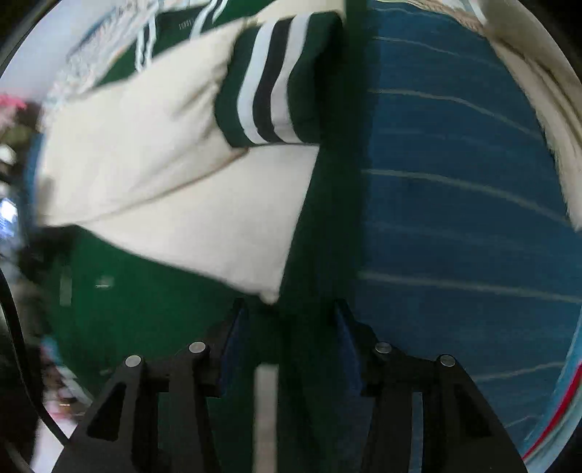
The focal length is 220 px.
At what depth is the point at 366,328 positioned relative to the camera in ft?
0.29

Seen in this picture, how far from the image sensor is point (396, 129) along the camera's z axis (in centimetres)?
10.0

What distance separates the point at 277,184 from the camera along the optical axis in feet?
0.38

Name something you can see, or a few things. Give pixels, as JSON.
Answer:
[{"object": "fluffy cream cloth", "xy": [546, 91]}, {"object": "cream sleeve", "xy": [164, 164]}]

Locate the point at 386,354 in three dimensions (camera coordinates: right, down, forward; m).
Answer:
(0.034, 0.040, 0.070)

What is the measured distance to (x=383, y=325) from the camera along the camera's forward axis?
0.343 ft

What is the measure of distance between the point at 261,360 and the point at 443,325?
0.336 ft

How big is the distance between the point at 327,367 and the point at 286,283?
2.03 inches

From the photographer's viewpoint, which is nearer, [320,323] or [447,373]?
[447,373]

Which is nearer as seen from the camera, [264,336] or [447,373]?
[447,373]

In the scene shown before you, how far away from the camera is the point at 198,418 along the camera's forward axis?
42 mm

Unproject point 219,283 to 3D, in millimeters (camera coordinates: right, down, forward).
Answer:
(-41, 22, 122)

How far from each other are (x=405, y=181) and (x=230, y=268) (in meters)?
0.10

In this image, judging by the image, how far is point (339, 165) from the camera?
4.27 inches

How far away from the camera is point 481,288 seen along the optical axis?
8.9cm

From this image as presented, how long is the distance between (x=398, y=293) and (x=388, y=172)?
2.43 inches

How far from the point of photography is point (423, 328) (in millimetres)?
99
